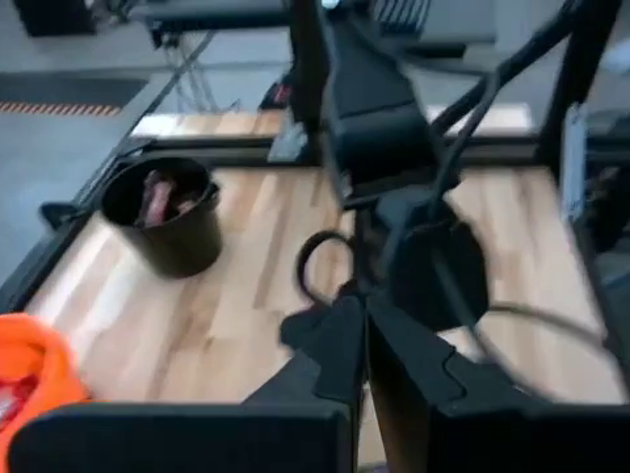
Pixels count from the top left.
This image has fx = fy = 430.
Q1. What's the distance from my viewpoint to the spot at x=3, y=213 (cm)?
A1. 225.5 centimetres

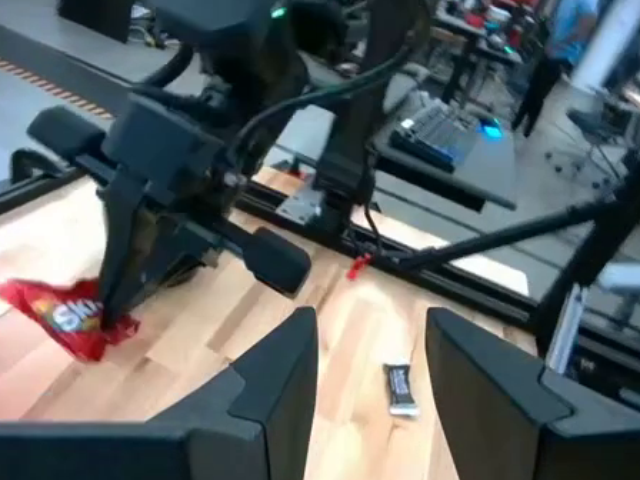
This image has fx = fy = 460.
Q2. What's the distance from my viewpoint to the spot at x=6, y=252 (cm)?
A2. 53.8 centimetres

